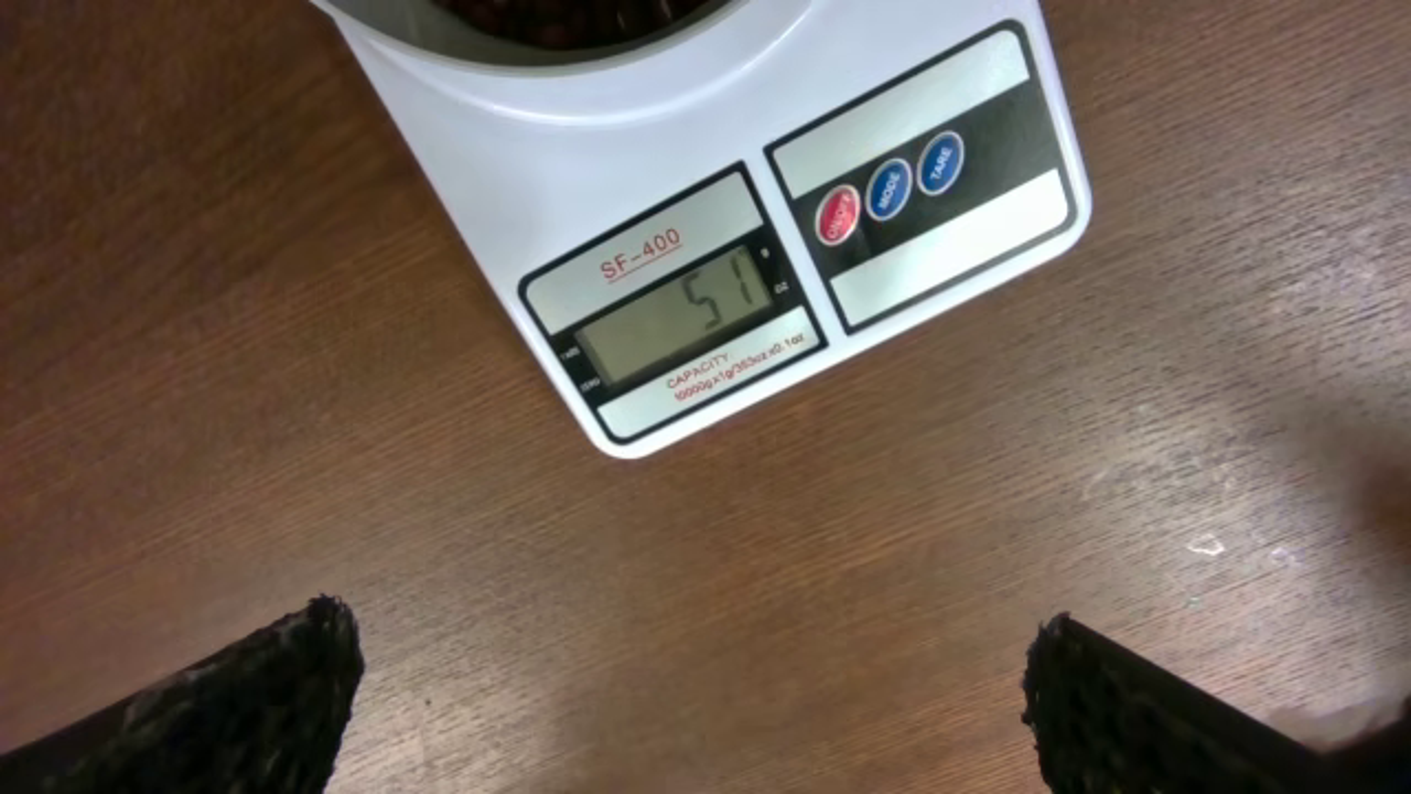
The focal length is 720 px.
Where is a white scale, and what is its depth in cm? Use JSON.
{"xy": [741, 190], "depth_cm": 18.4}
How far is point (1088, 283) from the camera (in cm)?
21.0
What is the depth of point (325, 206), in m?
0.21
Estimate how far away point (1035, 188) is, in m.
0.19
